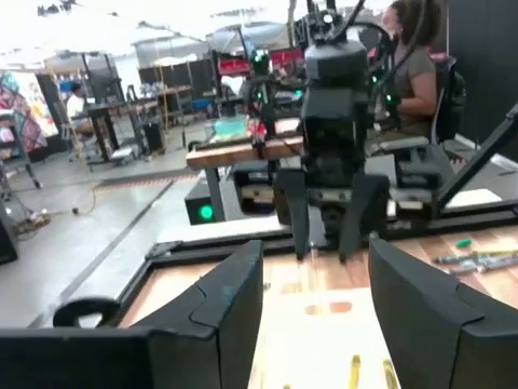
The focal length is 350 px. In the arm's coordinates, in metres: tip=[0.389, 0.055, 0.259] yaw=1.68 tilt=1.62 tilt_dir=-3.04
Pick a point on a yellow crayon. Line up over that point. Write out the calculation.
Yellow crayon: at (357, 361)
Going straight down, the gripper lands: below the image
Gap right in the image ≈ 0.032 m
Gap up in the image ≈ 0.227 m
Image right, in the arm's axes = (cos(yaw), sin(yaw)) = (cos(1.68), sin(1.68)) = (-0.109, 0.994)
Image up, in the arm's axes = (-sin(yaw), cos(yaw)) = (-0.994, -0.109)
Move = gap right × image right + gap up × image up = 0.032 × (-0.109, 0.994) + 0.227 × (-0.994, -0.109) = (-0.229, 0.007) m
Goal = tip + move = (0.389, 0.055) + (-0.229, 0.007) = (0.160, 0.062) m
Length of the move = √((-0.229)² + 0.007²) = 0.229 m
Lined up to begin with (within 0.02 m)? 0.229 ≥ 0.02, so no
